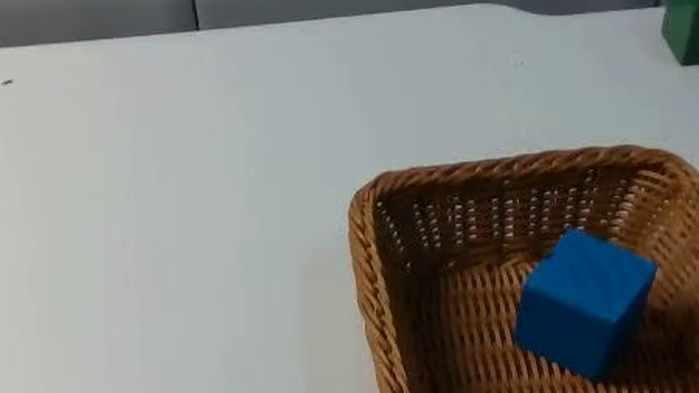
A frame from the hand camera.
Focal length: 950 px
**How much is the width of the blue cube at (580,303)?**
6.3 cm.

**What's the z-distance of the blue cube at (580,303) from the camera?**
48.4 cm.

